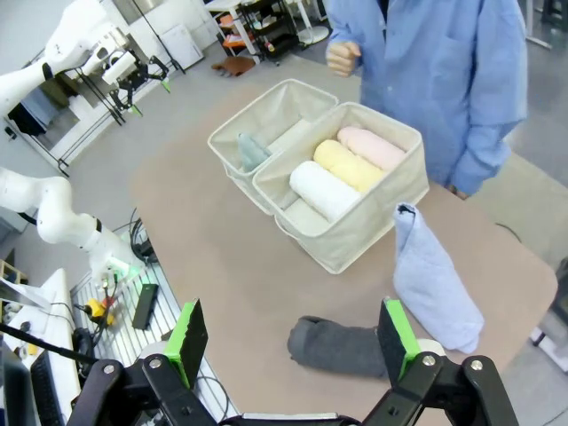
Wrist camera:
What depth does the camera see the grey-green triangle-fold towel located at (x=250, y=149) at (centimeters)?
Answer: 68.5 centimeters
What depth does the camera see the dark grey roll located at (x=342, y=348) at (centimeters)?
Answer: 45.8 centimeters
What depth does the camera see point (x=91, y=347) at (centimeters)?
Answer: 86.8 centimeters
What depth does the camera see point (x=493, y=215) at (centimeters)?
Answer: 144.9 centimeters
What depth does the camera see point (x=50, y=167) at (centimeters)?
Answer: 344.2 centimeters
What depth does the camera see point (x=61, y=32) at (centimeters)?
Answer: 50.3 centimeters
